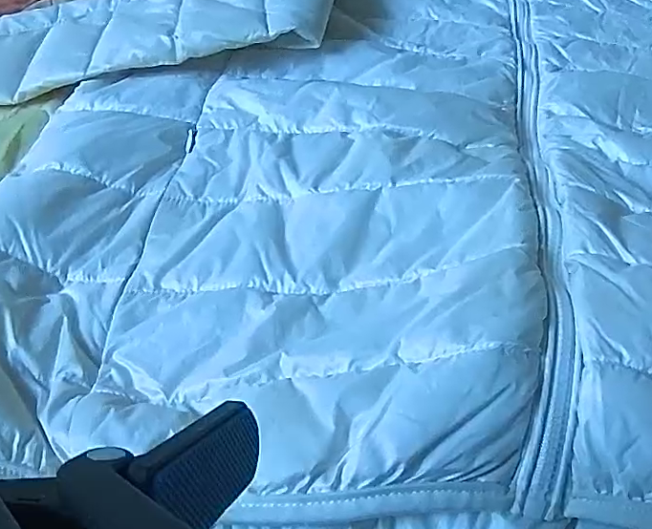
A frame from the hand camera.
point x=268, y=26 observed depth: 39.2 cm
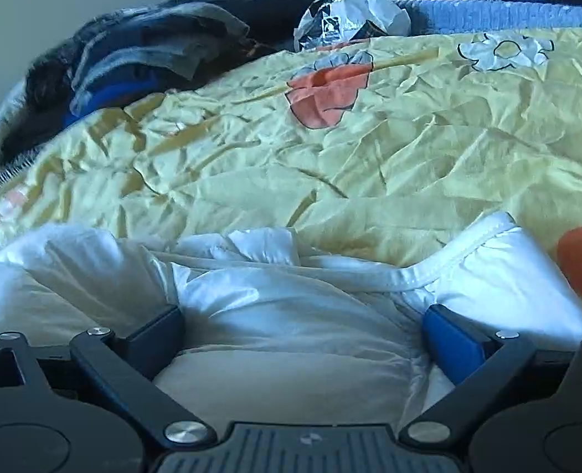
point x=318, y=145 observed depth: 28.4 cm
